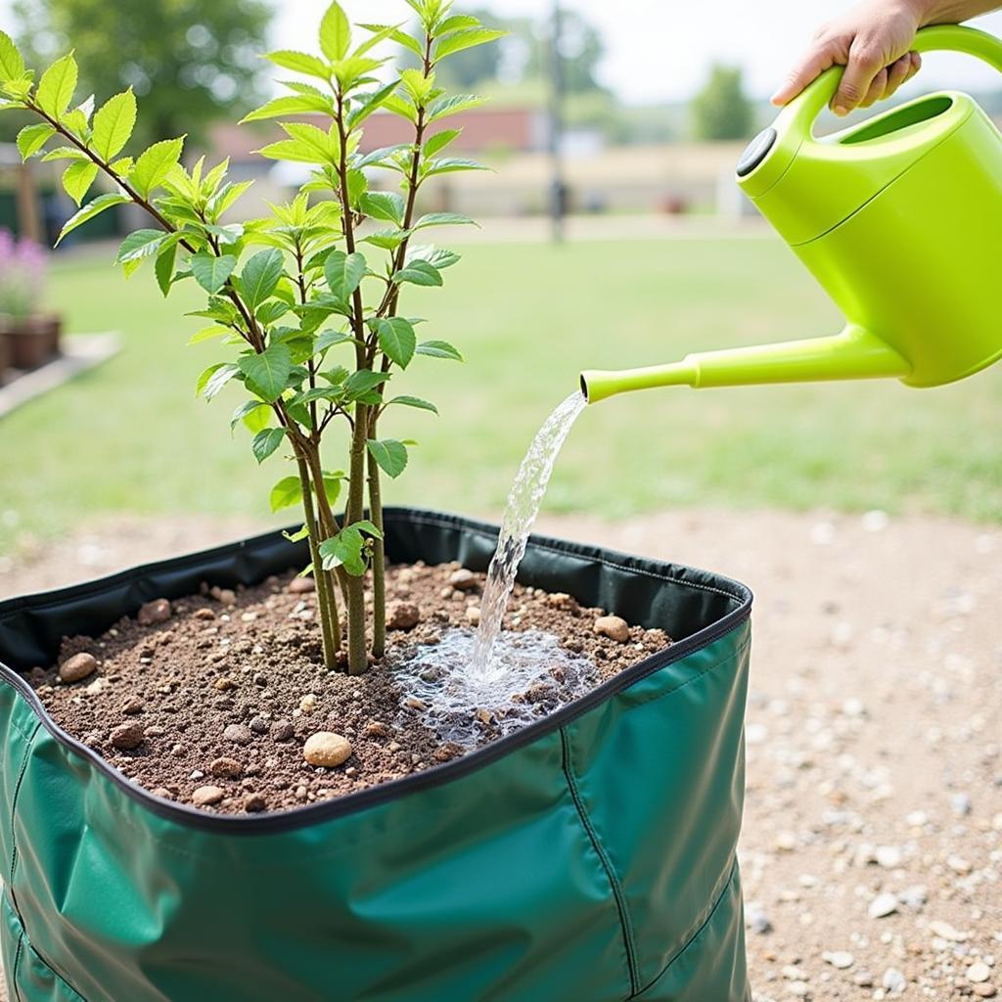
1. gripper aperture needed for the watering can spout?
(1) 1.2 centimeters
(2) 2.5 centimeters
2
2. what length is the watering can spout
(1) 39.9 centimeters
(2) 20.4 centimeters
2
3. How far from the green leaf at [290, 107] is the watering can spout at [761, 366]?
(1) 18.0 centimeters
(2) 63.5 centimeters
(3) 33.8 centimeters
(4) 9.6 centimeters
3
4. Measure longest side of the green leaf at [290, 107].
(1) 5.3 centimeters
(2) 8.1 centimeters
1
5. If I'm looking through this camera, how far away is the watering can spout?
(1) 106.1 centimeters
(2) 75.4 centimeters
1
